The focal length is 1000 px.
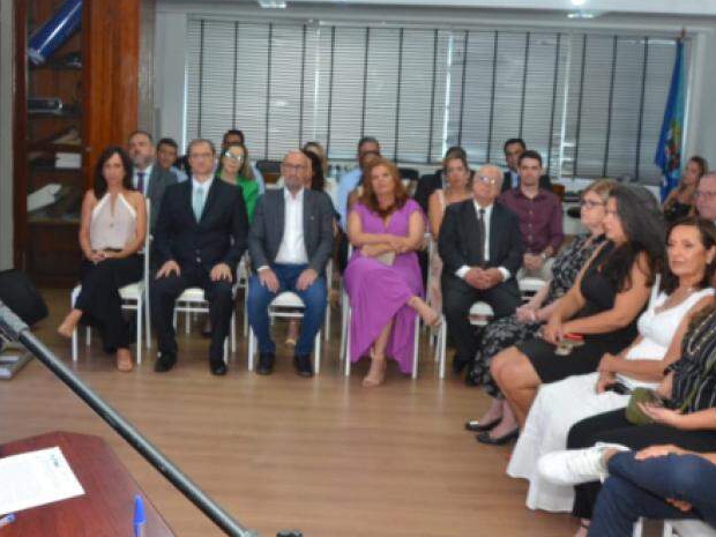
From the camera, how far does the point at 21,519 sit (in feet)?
5.18

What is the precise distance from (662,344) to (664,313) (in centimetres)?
12

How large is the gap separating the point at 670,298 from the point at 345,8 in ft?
21.2

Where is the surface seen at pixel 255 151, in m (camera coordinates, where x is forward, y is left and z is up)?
(11.56, 1.20, 1.36)

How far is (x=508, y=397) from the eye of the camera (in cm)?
471

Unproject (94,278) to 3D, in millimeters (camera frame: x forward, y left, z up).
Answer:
(5960, 1610, -63)

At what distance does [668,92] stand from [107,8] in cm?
697

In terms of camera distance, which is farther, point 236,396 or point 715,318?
point 236,396

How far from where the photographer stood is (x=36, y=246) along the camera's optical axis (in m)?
8.04

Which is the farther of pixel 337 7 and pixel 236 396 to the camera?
pixel 337 7

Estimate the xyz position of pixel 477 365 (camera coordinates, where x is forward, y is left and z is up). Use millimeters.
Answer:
(5669, -657, -540)

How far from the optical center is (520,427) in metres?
4.85

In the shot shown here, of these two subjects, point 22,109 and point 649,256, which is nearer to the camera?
point 649,256

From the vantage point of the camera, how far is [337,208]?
8.35 metres

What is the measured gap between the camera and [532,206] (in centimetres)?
701

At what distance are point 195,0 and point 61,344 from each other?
3.89 m

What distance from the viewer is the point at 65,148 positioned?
311 inches

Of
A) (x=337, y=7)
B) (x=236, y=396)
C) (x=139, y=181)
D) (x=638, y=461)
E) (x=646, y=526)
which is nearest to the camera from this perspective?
(x=638, y=461)

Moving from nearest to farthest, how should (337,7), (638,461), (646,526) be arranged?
(638,461) → (646,526) → (337,7)

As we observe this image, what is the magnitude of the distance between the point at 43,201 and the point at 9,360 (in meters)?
2.47

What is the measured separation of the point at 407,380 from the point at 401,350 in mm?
186

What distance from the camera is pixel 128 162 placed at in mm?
6655

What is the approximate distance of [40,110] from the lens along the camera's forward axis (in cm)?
776
